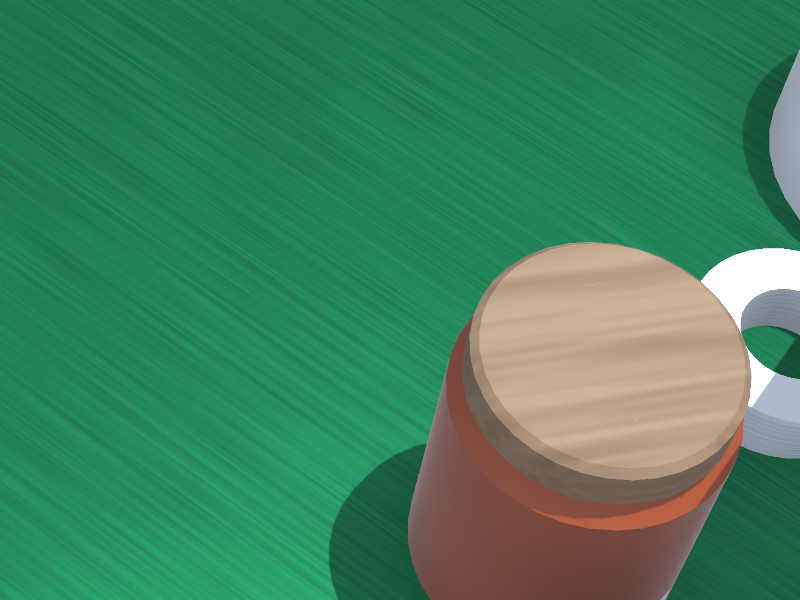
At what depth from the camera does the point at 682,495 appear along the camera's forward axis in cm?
47.8

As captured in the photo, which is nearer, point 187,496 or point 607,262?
point 607,262

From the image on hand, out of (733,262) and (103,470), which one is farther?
(733,262)

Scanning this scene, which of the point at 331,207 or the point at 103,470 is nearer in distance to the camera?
the point at 103,470

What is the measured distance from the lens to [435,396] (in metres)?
0.583

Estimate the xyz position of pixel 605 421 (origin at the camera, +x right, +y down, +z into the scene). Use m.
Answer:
(0.047, 0.028, 0.467)

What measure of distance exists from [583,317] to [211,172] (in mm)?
176

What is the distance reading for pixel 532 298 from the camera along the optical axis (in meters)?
0.485

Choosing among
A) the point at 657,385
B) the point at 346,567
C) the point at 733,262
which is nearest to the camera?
the point at 657,385

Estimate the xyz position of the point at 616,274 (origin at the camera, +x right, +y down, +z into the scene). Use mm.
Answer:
(53, -6, 493)

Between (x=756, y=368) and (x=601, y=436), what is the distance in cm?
12.8

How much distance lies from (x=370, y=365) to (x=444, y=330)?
0.086 feet

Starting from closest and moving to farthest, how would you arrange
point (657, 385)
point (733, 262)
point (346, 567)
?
point (657, 385) → point (346, 567) → point (733, 262)

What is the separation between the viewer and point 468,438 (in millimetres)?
482

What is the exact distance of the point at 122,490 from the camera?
1.811 feet

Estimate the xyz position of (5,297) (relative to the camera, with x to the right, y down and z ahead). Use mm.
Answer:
(-114, -1, 584)

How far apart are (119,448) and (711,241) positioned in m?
0.197

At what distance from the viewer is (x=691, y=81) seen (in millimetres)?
669

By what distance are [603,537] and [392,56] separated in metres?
0.232

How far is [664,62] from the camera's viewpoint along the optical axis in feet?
2.206

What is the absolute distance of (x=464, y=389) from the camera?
1.598 feet

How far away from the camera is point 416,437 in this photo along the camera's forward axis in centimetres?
57.4

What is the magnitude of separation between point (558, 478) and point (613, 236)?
17.4 cm
